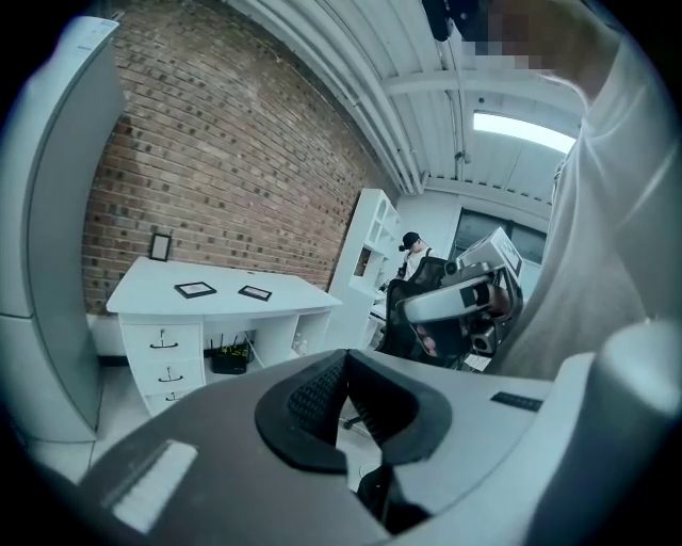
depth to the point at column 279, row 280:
1.167 m.
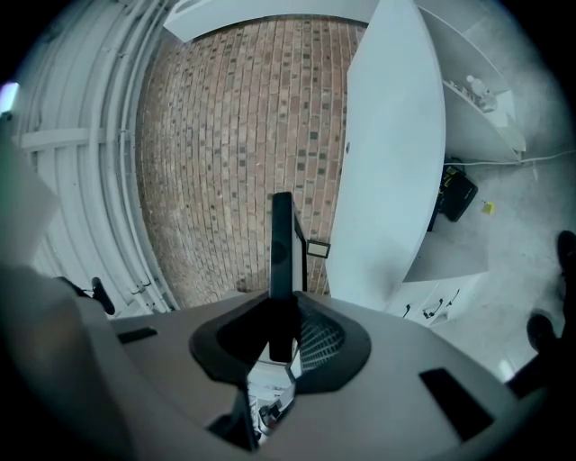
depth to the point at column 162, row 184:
0.895 m.
